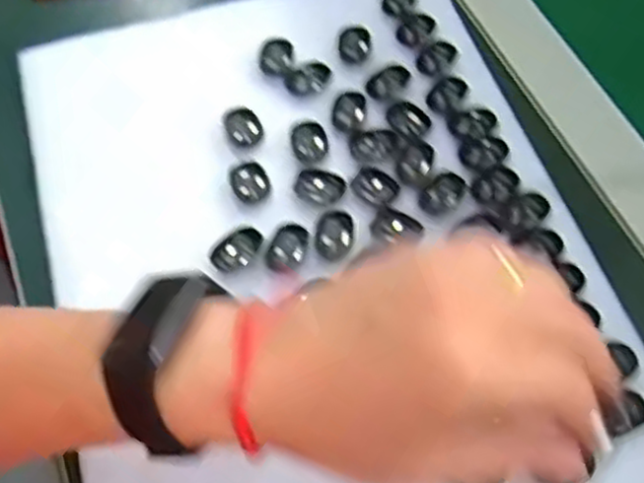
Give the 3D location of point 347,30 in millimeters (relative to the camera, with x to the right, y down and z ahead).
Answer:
(15, -127, 456)

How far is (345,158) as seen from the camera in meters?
0.41

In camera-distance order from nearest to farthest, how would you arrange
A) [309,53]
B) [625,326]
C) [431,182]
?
1. [625,326]
2. [431,182]
3. [309,53]

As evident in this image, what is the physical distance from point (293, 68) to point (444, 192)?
0.12m

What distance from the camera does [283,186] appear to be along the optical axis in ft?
1.31

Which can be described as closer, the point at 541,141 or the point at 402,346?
the point at 402,346

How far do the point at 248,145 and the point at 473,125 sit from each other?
0.12 meters

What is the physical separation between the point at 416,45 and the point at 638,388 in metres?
0.23

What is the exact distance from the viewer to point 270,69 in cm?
44.1

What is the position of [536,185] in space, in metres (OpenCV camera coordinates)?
(0.113, -0.029, 0.398)

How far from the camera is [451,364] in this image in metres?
0.23

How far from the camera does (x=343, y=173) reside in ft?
1.33

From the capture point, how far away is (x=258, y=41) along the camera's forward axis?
450 millimetres

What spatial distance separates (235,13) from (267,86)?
65mm

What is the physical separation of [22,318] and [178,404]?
8.7 centimetres

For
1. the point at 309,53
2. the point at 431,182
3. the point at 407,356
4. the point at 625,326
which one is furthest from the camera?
the point at 309,53

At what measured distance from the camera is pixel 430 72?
0.44 meters

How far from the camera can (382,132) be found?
0.42 metres

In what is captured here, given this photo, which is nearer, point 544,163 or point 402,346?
point 402,346

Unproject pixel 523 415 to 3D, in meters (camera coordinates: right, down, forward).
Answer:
(0.064, 0.055, 0.240)

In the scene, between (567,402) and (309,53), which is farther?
(309,53)

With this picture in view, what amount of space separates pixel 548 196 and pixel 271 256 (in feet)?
0.48

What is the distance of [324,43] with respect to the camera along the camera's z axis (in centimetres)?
45.1
